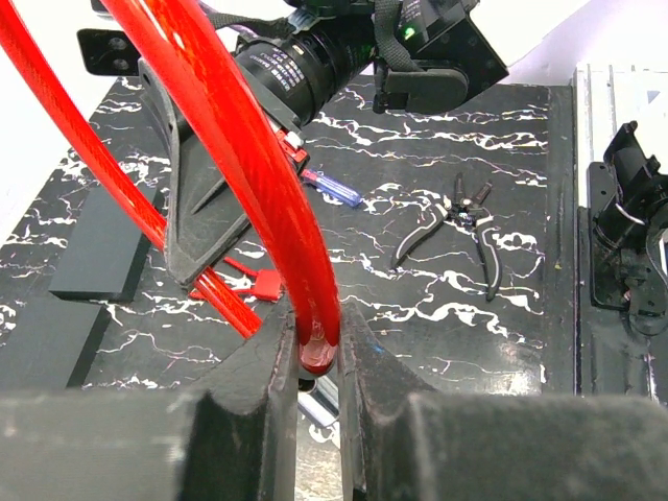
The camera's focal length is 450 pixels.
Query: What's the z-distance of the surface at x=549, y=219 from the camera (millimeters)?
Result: I'd say 547 mm.
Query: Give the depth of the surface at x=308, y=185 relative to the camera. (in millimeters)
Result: 613 mm from the camera.
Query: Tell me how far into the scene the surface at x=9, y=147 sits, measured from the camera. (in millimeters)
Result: 612 mm.
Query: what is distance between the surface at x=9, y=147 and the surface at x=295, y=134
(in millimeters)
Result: Roughly 575 mm in a straight line.
